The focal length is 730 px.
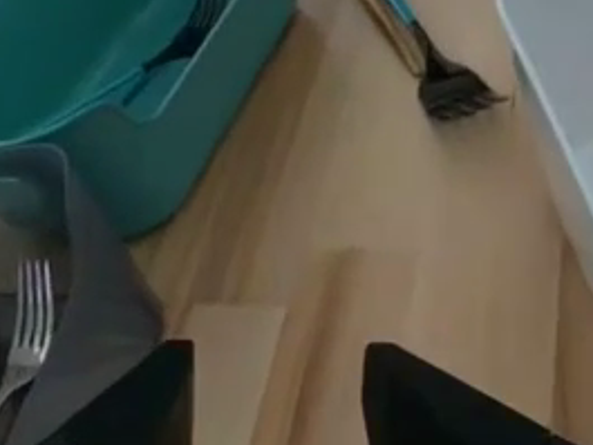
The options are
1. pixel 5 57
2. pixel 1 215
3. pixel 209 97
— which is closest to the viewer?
pixel 1 215

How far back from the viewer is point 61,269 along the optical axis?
0.30 m

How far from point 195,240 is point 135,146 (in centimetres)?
5.1

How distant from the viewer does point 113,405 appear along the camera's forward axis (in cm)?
7.9

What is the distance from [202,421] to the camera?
0.25 m

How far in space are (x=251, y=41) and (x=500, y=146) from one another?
0.13m

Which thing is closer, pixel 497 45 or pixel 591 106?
pixel 591 106

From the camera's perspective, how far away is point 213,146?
0.34 meters

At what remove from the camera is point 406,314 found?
25.3cm

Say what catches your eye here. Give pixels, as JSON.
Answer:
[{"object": "dark fork", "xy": [191, 32]}]

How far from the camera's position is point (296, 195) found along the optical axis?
0.31 meters

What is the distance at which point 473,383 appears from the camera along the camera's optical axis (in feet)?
0.75

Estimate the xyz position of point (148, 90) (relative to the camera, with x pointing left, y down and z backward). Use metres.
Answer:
(0.080, -0.071, -0.389)

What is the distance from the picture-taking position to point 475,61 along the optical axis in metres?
0.32

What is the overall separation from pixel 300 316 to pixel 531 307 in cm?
7.9

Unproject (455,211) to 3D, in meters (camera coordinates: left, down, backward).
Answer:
(-0.057, -0.004, -0.273)

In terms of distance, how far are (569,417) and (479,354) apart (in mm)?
32

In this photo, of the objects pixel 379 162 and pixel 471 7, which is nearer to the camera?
pixel 379 162
